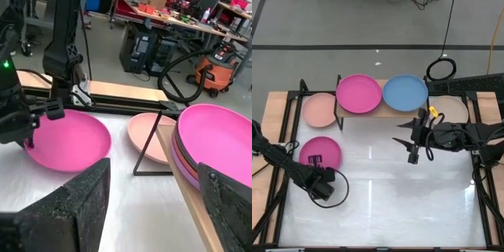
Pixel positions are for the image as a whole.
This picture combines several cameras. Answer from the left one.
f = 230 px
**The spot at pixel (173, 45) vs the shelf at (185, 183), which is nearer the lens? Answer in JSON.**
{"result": "shelf at (185, 183)"}

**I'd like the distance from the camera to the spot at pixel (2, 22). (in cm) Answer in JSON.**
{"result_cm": 30.5}

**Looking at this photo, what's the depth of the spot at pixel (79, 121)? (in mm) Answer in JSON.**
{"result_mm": 579}

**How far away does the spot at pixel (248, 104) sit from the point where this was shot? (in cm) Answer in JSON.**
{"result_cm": 291.9}

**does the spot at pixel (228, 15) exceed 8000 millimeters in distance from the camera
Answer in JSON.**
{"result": false}

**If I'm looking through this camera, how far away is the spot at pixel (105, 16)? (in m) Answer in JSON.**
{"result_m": 3.970}

